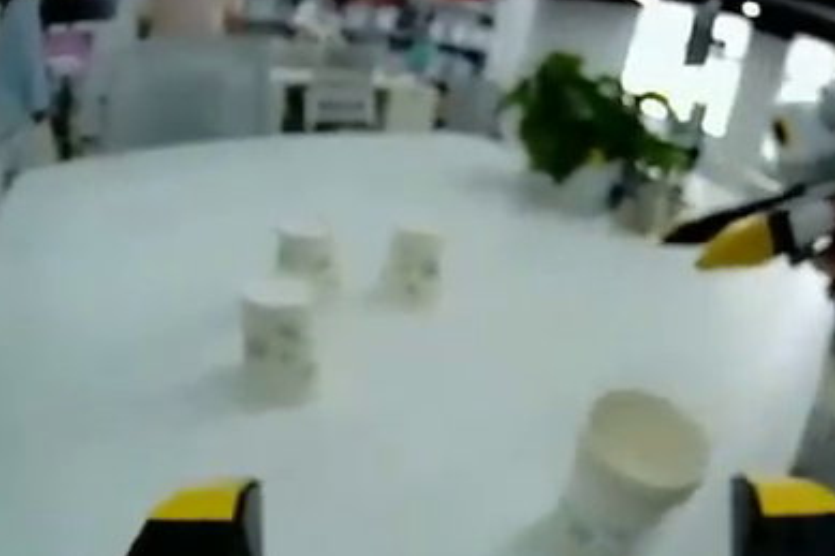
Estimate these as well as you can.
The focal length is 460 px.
[request] To make space for a caption beside the paper cup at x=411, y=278, away from the green plant, should the image be padded on the left or right edge?
[reply] left
[request] Scanning this photo from bottom to top, which do you reach first, the green plant or the paper cup?
[reply] the paper cup
[request] Someone behind the camera is looking at the paper cup. Which way should they turn their head to see the green plant, left or right?
[reply] right
[request] If the green plant and the paper cup were towed in a line straight toward the camera, would the green plant be in front?
[reply] no
[request] If the photo were read like a map with north at the top, which of the paper cup or the green plant would be further north?
[reply] the green plant
